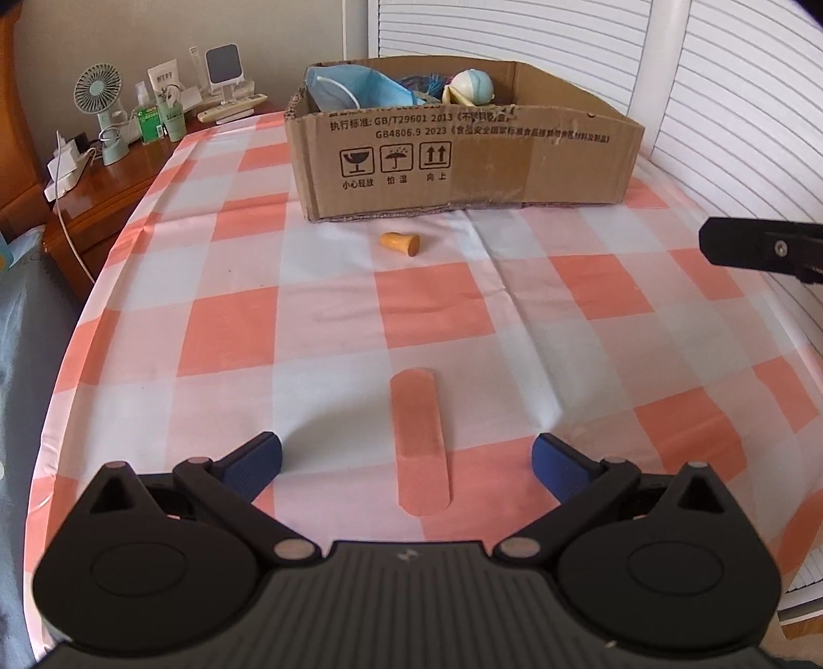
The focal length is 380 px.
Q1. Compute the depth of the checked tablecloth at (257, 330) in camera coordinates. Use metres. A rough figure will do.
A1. Around 0.19 m.

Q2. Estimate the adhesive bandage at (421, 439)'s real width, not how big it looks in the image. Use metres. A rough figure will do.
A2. Around 0.02 m.

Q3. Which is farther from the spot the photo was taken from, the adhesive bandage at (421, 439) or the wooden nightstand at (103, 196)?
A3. The wooden nightstand.

